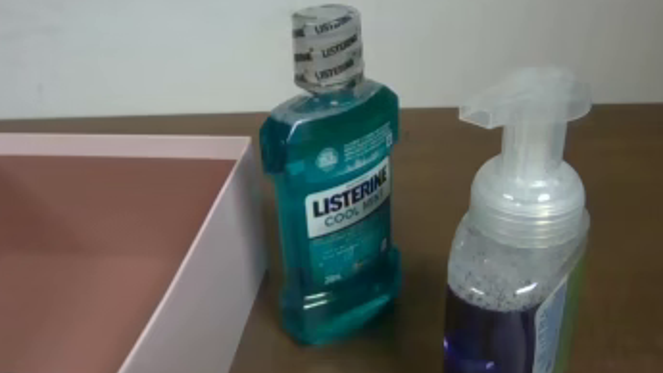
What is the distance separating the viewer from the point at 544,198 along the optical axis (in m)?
0.222

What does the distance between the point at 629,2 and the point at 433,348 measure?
1.329 ft

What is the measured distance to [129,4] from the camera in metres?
0.595

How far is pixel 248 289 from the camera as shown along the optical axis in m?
0.366

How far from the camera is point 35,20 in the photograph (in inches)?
23.92

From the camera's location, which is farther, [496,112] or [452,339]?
[452,339]

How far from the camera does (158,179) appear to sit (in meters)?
0.396

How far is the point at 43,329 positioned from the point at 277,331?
0.459ft

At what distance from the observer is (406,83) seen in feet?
2.031

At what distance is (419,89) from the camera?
2.039ft

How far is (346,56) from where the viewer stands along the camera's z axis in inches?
10.98

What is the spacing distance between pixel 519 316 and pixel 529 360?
0.077 feet

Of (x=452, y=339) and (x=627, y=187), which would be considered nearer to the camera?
(x=452, y=339)

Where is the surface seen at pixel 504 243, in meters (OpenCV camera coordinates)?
(0.063, 0.021, 0.229)

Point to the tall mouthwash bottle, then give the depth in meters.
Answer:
(333, 202), 0.305 meters

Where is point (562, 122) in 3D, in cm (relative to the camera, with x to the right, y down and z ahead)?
(7.8, -2.2, 21.2)

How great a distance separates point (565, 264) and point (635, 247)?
209 mm

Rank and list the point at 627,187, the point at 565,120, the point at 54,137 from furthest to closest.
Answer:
the point at 627,187, the point at 54,137, the point at 565,120
